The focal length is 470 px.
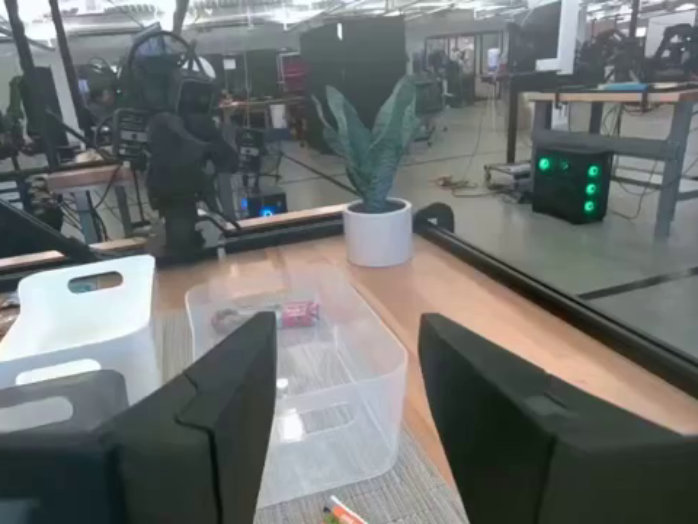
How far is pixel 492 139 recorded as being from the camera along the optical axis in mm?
4478

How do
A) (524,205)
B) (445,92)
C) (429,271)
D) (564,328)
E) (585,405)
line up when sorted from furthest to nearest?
(445,92), (524,205), (429,271), (564,328), (585,405)

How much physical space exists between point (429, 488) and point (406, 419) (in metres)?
0.065

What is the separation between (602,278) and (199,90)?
8.923 feet

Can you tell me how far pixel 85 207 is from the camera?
2.074m

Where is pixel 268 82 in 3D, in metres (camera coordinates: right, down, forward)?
(-0.737, -1.627, 4.200)

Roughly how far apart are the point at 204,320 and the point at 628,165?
13.030 feet

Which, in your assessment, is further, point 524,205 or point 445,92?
point 445,92

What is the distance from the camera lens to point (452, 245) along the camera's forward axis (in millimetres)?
690

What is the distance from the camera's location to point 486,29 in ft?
14.099

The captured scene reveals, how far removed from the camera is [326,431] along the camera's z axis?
0.921 ft

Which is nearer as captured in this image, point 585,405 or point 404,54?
point 585,405

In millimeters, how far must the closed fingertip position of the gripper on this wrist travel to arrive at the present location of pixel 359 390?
177

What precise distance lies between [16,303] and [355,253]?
0.471 metres

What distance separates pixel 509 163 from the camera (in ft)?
14.430

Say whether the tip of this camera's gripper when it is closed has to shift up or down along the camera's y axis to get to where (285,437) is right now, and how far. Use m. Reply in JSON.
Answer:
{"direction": "down", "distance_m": 0.084}

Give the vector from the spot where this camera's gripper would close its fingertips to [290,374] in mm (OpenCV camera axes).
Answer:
(-55, 82, 307)

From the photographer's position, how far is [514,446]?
0.069 m

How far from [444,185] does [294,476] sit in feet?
14.390

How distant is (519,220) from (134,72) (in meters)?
3.576

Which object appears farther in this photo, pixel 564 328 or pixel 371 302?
pixel 371 302

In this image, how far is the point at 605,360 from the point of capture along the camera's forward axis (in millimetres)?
417

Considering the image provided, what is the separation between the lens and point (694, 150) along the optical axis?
348.8 cm

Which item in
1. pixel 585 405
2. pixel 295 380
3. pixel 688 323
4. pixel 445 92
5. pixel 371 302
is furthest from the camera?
pixel 445 92

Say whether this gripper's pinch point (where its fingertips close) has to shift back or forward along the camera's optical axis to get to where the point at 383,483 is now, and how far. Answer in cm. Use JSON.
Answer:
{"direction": "forward", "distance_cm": 19.3}

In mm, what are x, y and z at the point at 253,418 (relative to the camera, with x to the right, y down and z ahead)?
(-17, 27, 80)

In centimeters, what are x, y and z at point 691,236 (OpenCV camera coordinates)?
(223.4, -16.7, 323.9)
